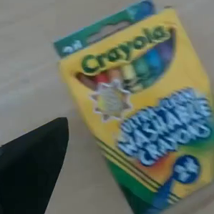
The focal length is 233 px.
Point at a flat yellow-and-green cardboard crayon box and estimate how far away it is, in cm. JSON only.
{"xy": [144, 97], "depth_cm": 12.8}
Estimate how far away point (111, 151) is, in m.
0.125
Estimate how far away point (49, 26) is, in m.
0.150
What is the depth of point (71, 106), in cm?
15.0
